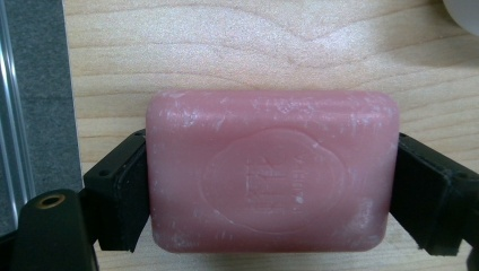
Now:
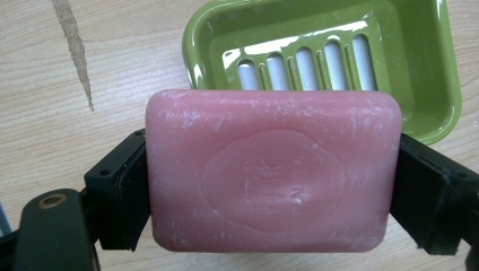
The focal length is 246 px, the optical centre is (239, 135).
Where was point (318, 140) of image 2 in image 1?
moved
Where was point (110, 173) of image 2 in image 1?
on the gripper
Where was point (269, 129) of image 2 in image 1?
moved
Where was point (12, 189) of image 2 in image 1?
out of view
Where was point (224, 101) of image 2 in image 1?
moved
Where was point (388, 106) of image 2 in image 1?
moved
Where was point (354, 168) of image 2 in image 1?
moved
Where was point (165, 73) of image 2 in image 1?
out of view
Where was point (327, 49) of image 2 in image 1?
out of view
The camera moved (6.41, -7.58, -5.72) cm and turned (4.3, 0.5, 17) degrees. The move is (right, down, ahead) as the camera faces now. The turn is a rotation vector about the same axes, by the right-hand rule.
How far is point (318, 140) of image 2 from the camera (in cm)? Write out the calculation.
In image 1: it moved, so can't triangulate
Depth by eye ≈ 7.1 cm
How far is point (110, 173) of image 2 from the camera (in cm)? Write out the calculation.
In image 1: it moves with the camera, so can't triangulate
Depth by eye ≈ 6.8 cm
